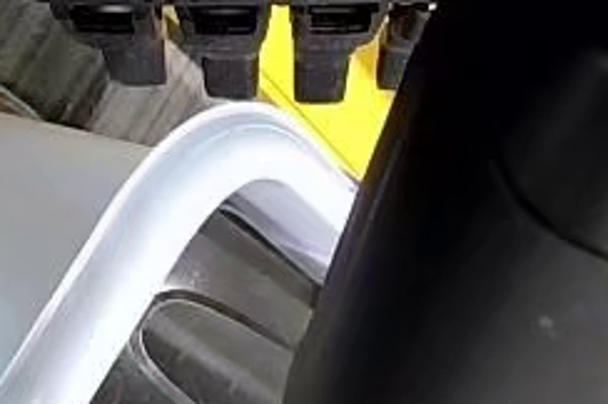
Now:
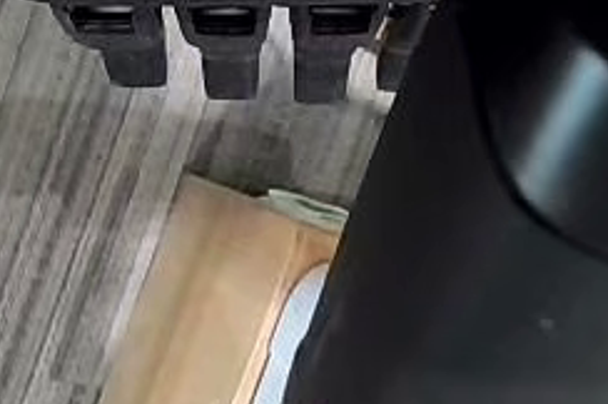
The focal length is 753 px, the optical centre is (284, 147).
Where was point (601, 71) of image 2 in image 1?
moved
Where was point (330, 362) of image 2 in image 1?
on the gripper
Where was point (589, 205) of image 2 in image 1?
on the gripper
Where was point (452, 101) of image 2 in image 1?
on the gripper
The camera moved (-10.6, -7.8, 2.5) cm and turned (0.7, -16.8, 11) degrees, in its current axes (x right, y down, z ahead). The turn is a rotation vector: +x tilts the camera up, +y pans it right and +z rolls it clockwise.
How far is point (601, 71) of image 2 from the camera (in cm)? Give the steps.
Match in image 1: it moved, so can't triangulate
Estimated depth: about 6.6 cm
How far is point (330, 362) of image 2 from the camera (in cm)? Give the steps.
Match in image 1: it moves with the camera, so can't triangulate
Estimated depth: about 9.8 cm
